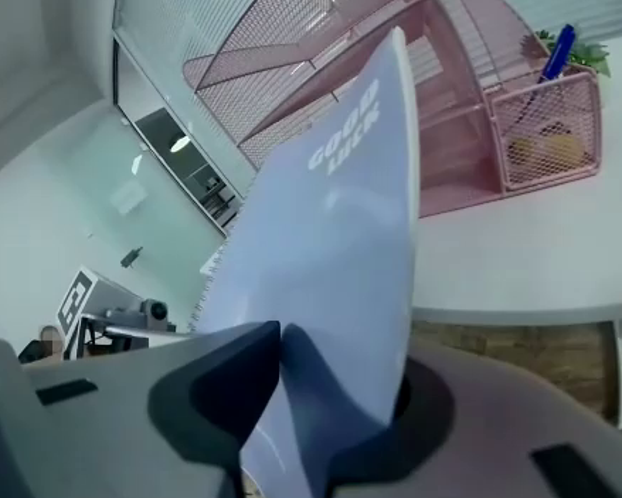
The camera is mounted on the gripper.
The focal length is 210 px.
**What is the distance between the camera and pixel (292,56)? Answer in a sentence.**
Relative to the camera, pixel (292,56) sits at a depth of 29.9 cm.

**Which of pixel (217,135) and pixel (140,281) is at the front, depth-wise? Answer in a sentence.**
Between pixel (217,135) and pixel (140,281), the one more in the foreground is pixel (217,135).

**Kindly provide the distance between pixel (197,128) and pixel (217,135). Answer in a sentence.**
A straight line from pixel (197,128) to pixel (217,135) would be 17.8 cm long.

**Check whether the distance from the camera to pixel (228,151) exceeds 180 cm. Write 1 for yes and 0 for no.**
0

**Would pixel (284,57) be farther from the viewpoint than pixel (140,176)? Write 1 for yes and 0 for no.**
0

